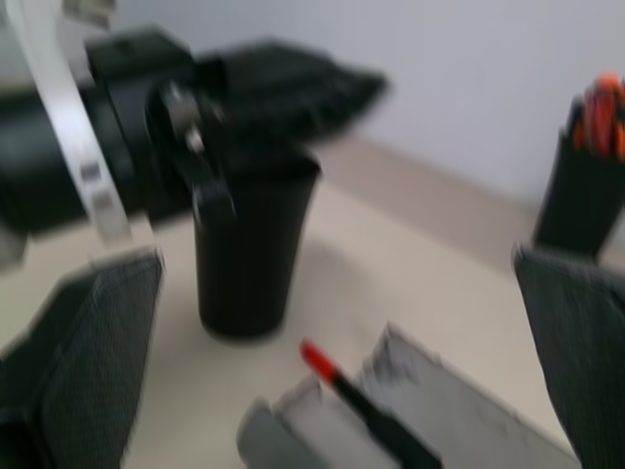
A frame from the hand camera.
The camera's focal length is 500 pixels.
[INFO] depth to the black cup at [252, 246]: 11 inches
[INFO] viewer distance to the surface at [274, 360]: 12 inches
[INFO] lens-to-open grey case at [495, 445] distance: 11 inches
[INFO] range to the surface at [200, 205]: 6 inches
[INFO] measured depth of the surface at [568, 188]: 18 inches
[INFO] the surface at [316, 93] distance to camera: 6 inches
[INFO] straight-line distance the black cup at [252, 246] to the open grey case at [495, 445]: 7 inches
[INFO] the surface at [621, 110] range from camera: 17 inches
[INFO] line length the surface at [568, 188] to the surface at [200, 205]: 16 inches
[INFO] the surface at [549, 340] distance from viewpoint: 4 inches
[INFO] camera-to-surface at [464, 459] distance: 10 inches
